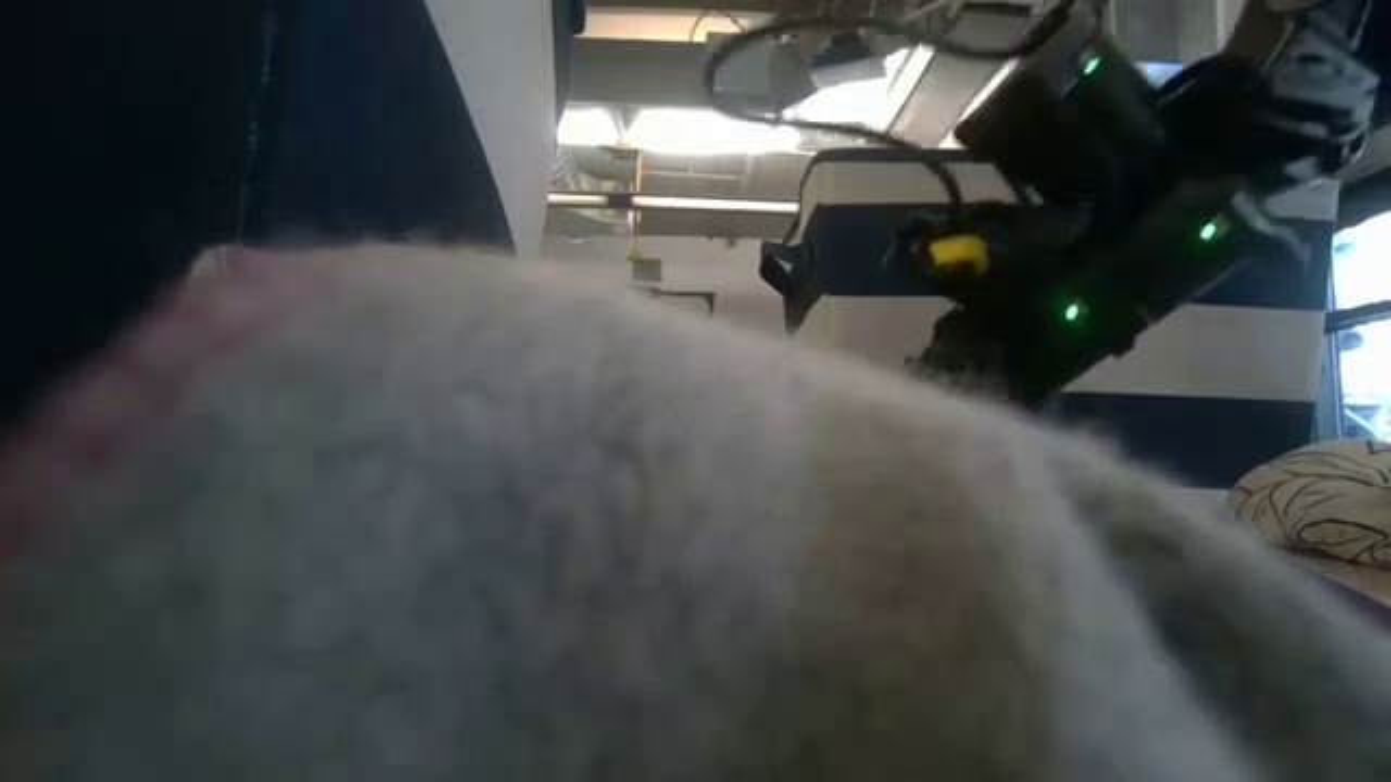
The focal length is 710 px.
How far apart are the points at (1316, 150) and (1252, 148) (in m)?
0.026
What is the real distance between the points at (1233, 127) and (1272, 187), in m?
0.034
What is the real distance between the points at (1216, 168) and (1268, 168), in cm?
2.0
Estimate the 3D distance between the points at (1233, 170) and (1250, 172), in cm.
0.7
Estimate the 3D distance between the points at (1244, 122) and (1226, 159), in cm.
1.7
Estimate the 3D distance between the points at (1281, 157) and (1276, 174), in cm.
0.8
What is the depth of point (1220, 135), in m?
0.316
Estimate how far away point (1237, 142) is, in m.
0.310
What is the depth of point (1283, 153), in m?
0.304
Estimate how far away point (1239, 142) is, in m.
0.309
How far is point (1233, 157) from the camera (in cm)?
31.5
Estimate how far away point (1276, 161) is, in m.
0.303
